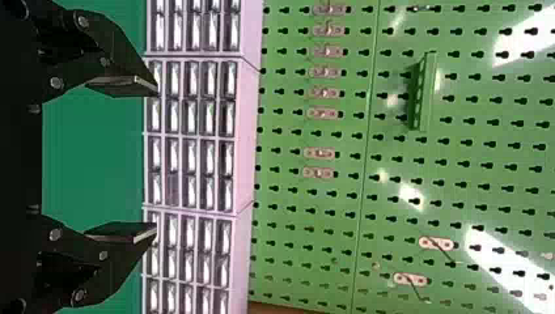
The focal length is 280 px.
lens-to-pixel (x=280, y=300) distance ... 768 mm.
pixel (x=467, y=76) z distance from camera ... 638 mm.
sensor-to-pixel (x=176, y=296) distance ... 645 mm.
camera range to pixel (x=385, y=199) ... 694 mm.
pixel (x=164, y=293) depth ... 650 mm.
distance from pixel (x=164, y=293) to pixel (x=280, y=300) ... 304 mm.
